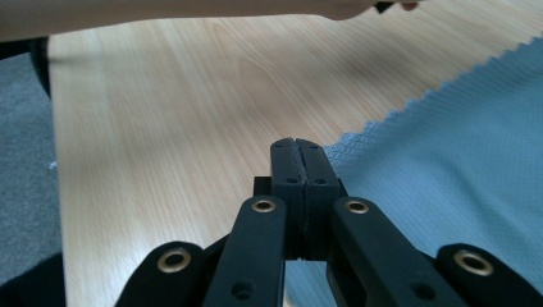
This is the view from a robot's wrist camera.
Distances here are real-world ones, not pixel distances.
> Measure the straight-line distance from point (95, 177) to point (150, 44).
Approx. 13.0 centimeters.
> How far is point (471, 197) from me, looking through this camera?
Approx. 15.5 centimeters.
> camera to point (150, 44) longer than camera to point (95, 177)? Reply YES or NO.
YES.
